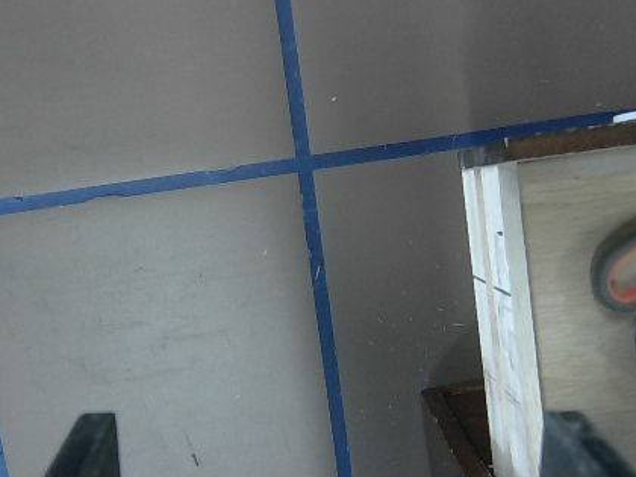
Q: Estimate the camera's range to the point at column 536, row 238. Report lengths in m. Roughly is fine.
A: 0.35 m
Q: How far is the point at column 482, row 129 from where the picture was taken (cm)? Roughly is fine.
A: 46 cm
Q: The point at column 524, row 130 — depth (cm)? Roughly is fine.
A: 46 cm
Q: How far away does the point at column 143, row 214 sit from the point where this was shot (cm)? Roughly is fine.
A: 46 cm
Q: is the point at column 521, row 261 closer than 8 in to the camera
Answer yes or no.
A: No
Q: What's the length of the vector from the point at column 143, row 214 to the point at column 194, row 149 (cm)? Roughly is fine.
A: 5 cm
